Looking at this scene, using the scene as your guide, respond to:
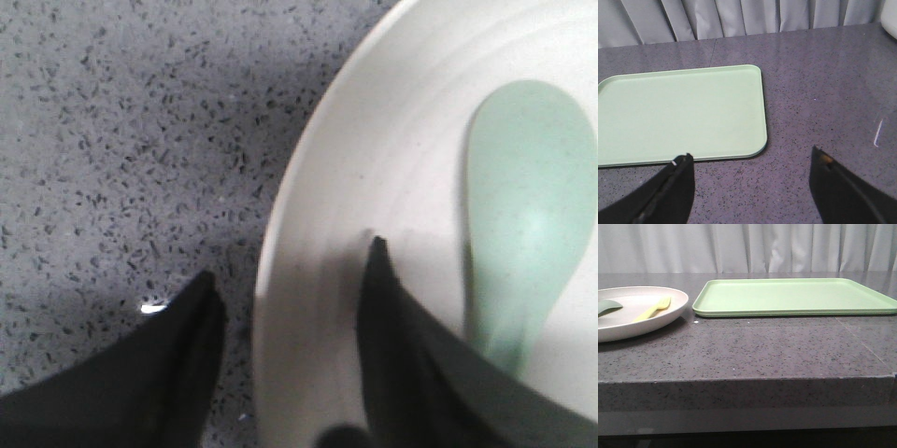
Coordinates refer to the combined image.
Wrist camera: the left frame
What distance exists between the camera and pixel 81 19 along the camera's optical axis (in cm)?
13.9

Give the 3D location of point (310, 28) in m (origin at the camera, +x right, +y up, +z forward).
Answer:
(0.003, 0.053, 0.139)

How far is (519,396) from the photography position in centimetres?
7.1

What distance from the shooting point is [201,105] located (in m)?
0.137

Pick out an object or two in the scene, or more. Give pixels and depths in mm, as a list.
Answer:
- spoon (528, 206): 128 mm

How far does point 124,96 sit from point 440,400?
0.117m

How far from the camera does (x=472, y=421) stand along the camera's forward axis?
0.219 ft

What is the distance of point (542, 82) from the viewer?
0.131 m

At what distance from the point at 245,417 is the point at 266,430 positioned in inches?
0.77

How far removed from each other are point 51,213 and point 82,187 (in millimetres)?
12

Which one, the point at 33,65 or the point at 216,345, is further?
the point at 33,65

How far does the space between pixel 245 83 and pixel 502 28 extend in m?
0.073

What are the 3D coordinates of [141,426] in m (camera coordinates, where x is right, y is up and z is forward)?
(-0.023, -0.033, 0.067)

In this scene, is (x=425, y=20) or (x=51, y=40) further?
(x=51, y=40)

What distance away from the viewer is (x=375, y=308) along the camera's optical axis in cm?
11.1

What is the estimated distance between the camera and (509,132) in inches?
5.12

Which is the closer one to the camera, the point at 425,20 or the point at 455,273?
the point at 425,20

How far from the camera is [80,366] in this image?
0.249ft
